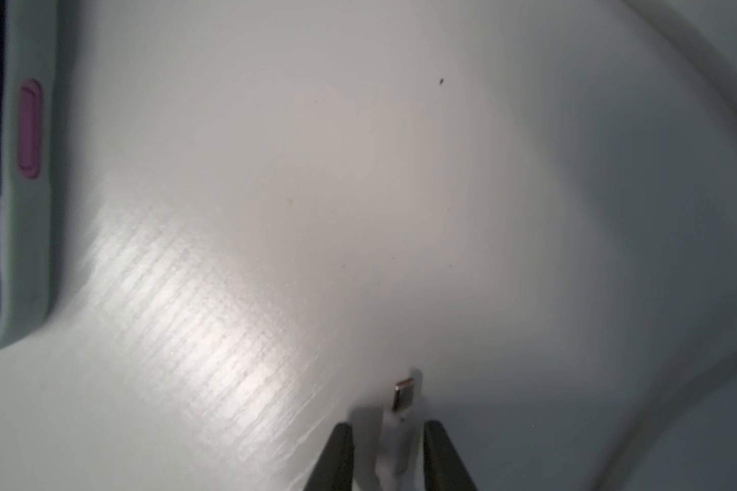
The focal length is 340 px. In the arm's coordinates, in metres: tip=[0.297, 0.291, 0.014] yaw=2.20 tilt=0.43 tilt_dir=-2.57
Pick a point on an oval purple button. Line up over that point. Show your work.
Oval purple button: pixel (29, 105)
Going straight down, the gripper lands at: (378, 426)
Offset right in the image ~ -0.084 m
Offset up in the image ~ 0.080 m
Image right, in the arm's axes = (cos(yaw), sin(yaw)) = (cos(2.20), sin(2.20)) = (-0.589, 0.808)
Image up, in the arm's axes = (-sin(yaw), cos(yaw)) = (-0.808, -0.589)
Move = offset right * image right + offset up * image up = -0.084 * (-0.589, 0.808) + 0.080 * (-0.808, -0.589) = (-0.015, -0.115) m
Target = tip + move = (0.297, 0.291) + (-0.015, -0.115) = (0.282, 0.176) m
Distance to move = sqrt((-0.015)**2 + (-0.115)**2) = 0.116 m
Lined up already (within 0.02 m)? 0.116 >= 0.02, so no
